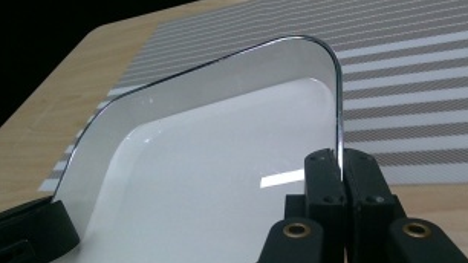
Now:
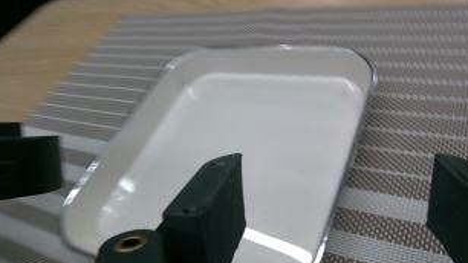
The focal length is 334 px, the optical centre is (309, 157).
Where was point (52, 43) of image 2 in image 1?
[109, 48]
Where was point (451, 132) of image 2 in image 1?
[375, 20]
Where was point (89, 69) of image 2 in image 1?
[148, 52]
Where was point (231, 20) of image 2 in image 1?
[239, 6]
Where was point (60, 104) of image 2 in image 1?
[135, 73]
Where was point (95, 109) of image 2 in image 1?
[163, 67]
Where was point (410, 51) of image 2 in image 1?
out of view
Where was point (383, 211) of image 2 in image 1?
[347, 55]
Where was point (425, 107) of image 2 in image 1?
[361, 14]
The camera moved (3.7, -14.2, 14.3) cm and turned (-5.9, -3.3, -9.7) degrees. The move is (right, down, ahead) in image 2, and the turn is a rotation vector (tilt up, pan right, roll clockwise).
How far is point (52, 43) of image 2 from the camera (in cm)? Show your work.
Same point in image 1: (109, 48)
Lens distortion: small
Corrected for the turn = (109, 48) rotated by (5.9, 3.3, 9.7) degrees = (150, -19)
Disparity in x = 150 - 52 = 98 px
Pixels from centre = 150 - 309 = -159 px
Depth = (focal length * move right - pixels from centre * move ahead) / disparity = (334 * 3.7 - (-159) * 14.3) / 98 = (1235.8 - (-2273.7)) / 98 = 3509.5 / 98 = 35.8 cm
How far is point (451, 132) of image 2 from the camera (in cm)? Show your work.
Same point in image 1: (375, 20)
Lens distortion: small
Corrected for the turn = (375, 20) rotated by (5.9, 3.3, 9.7) degrees = (426, -9)
Disparity in y = -9 - 132 = -141 px
Pixels from centre = -9 - 157 = -166 px
Depth = (focal length * move down - pixels from centre * move ahead) / disparity = (334 * (-14.2) - (-166) * 14.3) / (-141) = (-4742.8 - (-2373.8)) / (-141) = -2369 / (-141) = 16.8 cm
